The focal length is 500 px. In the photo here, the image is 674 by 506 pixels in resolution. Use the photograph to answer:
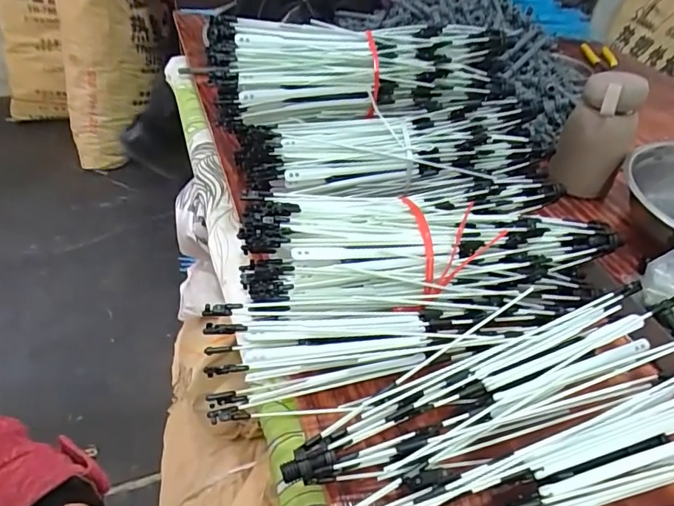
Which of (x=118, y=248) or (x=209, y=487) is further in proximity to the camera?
(x=118, y=248)

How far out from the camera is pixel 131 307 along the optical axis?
1.506 metres

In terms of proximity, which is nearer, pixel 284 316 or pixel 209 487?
pixel 284 316

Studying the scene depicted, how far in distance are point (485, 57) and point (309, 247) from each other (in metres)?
0.328

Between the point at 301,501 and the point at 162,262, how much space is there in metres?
1.419

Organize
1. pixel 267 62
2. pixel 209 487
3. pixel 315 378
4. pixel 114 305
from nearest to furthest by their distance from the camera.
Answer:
1. pixel 315 378
2. pixel 267 62
3. pixel 209 487
4. pixel 114 305

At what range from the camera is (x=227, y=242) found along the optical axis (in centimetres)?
57.5

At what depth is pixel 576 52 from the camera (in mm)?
1210

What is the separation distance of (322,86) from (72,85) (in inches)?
82.26

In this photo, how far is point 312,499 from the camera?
1.179 feet

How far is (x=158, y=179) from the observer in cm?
207.2

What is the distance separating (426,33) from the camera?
54.4 centimetres

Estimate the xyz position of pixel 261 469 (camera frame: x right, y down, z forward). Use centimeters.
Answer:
(-9.1, 26.2, 60.8)

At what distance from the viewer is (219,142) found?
729 millimetres

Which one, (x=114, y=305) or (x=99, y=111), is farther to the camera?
(x=99, y=111)

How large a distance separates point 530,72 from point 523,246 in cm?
51.0

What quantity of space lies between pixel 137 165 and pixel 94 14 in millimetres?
682

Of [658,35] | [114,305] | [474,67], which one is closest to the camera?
[474,67]

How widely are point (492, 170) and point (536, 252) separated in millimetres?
149

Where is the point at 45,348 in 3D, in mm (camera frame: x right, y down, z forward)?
(-849, 277, 1460)

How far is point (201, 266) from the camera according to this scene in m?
1.001

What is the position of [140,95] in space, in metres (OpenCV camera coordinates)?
(-0.819, -0.659, 2.095)

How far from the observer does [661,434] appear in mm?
336
